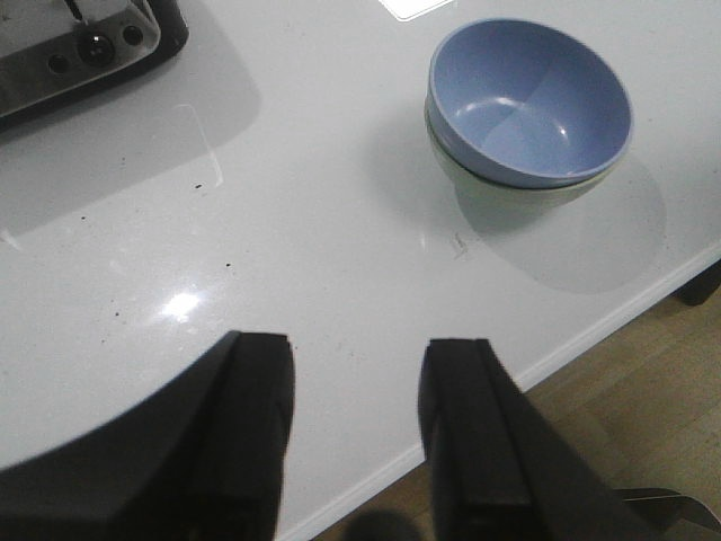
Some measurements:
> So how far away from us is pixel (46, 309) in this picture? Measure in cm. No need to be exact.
37 cm
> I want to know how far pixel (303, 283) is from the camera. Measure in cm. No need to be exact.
37 cm
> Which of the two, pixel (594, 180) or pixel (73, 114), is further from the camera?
pixel (73, 114)
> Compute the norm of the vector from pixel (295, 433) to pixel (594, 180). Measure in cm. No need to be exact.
23 cm
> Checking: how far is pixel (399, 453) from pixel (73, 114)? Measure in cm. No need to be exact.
38 cm
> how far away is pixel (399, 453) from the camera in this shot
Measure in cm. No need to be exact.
31 cm
